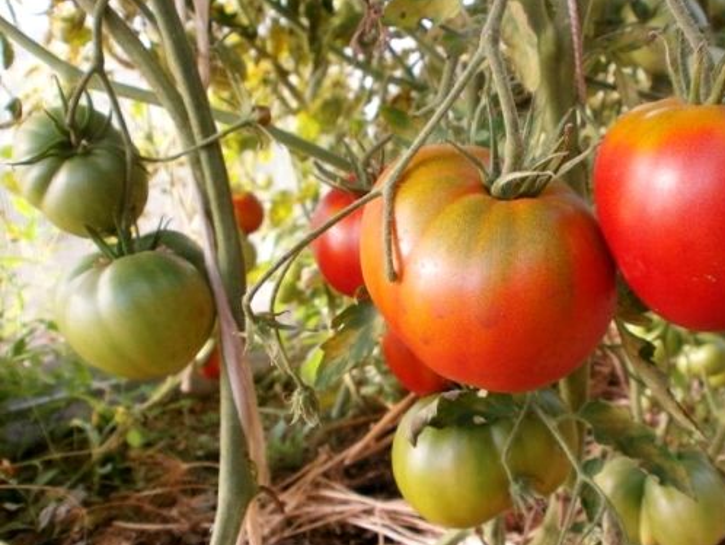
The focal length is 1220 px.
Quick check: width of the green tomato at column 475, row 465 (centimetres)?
8.0
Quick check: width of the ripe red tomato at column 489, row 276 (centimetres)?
8.6
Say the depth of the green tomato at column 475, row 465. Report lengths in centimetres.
52.7
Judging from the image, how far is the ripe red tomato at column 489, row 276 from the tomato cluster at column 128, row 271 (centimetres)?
18.4
